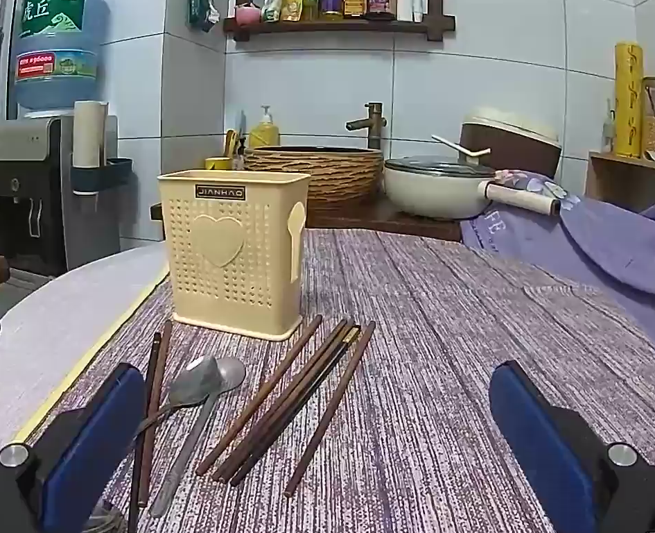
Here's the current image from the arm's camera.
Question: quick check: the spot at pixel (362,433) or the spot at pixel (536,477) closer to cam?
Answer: The spot at pixel (536,477).

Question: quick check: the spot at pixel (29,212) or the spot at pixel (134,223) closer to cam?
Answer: The spot at pixel (29,212).

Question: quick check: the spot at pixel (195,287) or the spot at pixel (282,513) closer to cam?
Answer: The spot at pixel (282,513).

